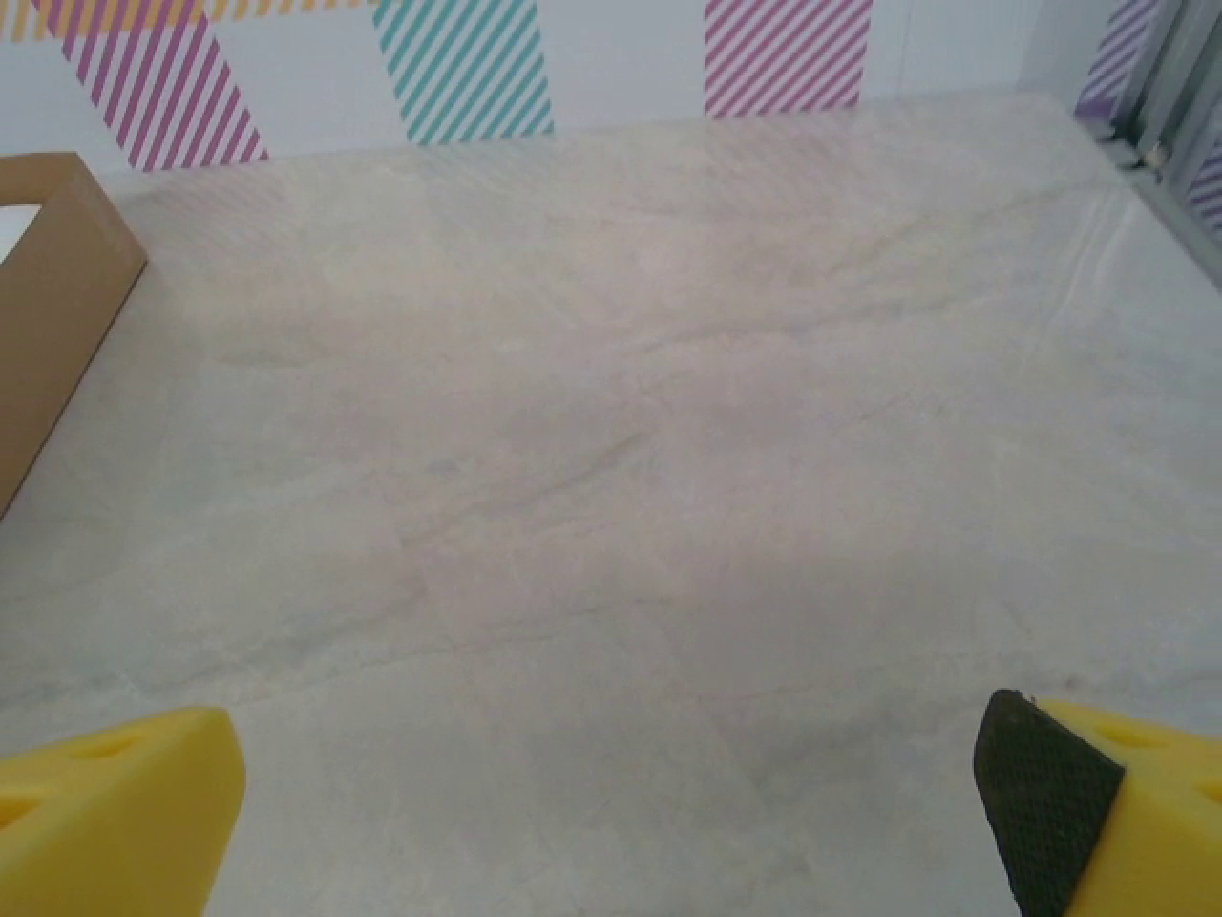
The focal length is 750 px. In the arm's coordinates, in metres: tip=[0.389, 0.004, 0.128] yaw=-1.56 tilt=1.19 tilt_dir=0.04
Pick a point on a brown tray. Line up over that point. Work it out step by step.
Brown tray: at (48, 287)
Spot straight below the gripper: below the picture
Offset right in the picture ≈ -0.248 m
Offset up in the picture ≈ 0.235 m
Picture right, in the arm's axes = (cos(yaw), sin(yaw)) = (cos(-1.56), sin(-1.56)) = (0.011, -1.000)
Picture up, in the arm's axes = (-sin(yaw), cos(yaw)) = (1.000, 0.011)
Move = offset right · picture right + offset up · picture up = -0.248 · (0.011, -1.000) + 0.235 · (1.000, 0.011) = (0.232, 0.251) m
Goal = tip + move = (0.389, 0.004) + (0.232, 0.251) = (0.621, 0.255) m
Length of the move = √(0.232² + 0.251²) = 0.342 m
Already lined up (within 0.02 m)? 0.342 ≥ 0.02, so no
